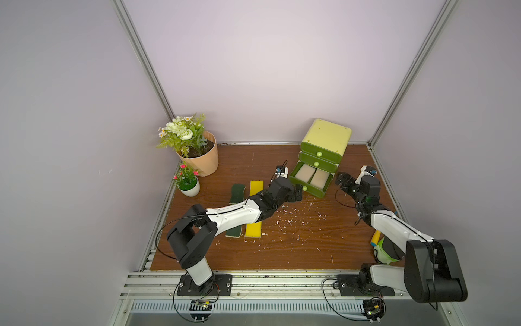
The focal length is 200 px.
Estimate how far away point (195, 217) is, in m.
0.48
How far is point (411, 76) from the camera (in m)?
0.90
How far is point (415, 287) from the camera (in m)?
0.43
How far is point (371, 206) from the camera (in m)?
0.67
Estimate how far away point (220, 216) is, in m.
0.50
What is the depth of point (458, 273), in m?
0.42
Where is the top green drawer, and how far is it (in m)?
(316, 151), 0.925 m
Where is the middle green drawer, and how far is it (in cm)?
(307, 158), 97.4 cm
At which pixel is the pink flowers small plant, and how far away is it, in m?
(187, 178), 0.955 m
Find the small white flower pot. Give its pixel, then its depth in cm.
(193, 191), 94.9 cm
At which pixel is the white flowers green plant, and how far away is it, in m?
(186, 134), 0.843 m
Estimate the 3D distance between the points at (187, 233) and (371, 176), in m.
0.62
